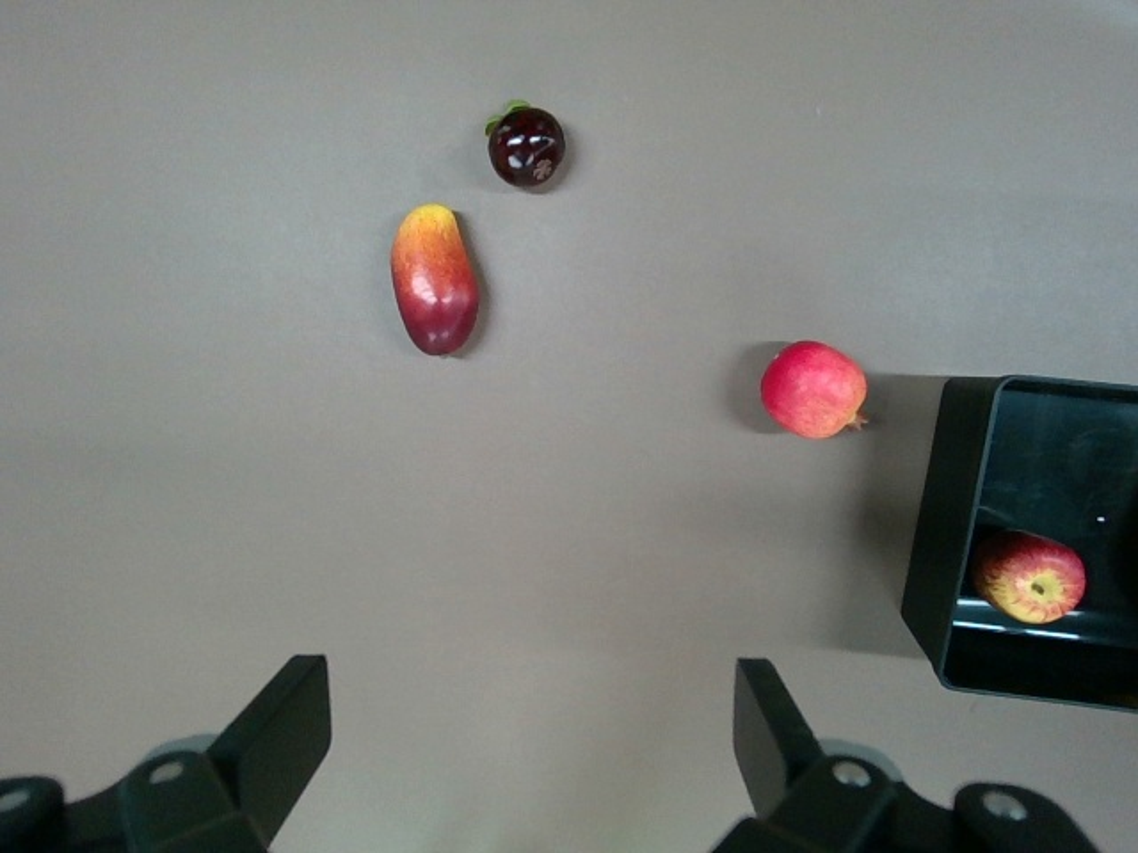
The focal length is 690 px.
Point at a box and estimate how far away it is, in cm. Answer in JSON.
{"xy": [1033, 452], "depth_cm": 58.4}
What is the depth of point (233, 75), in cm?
58.6
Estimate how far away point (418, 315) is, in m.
0.554
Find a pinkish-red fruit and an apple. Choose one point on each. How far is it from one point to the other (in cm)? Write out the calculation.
Pinkish-red fruit: at (811, 390), depth ≈ 52.3 cm
Apple: at (1028, 576), depth ≈ 53.7 cm
Offset in the image plane ≈ 22.9 cm
Depth offset = 53.7 - 52.3 = 1.4 cm
Distance = √(offset in the image plane² + depth offset²) = √(22.9² + 1.4²) = 22.9 cm
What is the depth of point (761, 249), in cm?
57.6
